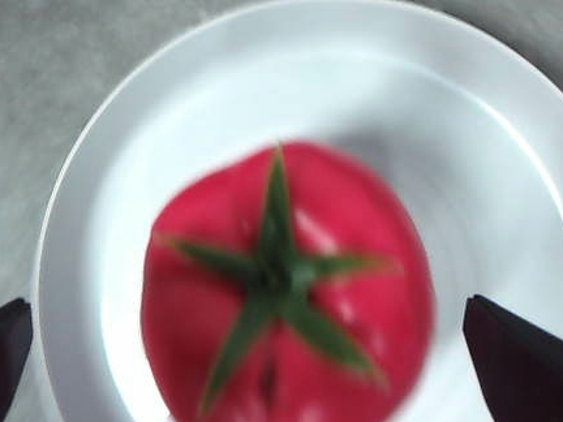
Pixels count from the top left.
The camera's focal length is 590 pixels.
Q1. I want to know how far the glossy red tomato located at (287, 297) is from the camera. Report lengths in inches.
A1. 5.4

Q2. the depth at the surface at (338, 375) in inches?
A2. 5.3

Q3. is the white plate located at (146, 125) further away than 20 inches from cam
A3. nope

